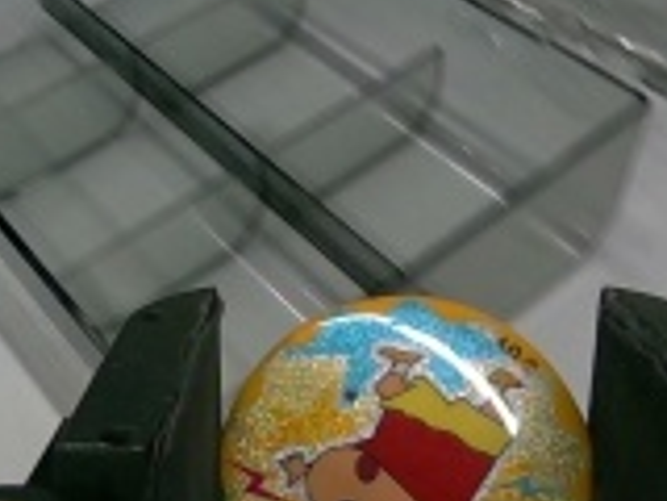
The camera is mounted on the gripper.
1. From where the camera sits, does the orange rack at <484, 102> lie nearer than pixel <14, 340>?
Not in this picture
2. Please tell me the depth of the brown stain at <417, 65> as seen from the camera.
No brown stain in this image
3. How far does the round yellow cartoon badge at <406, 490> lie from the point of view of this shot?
8.3 centimeters
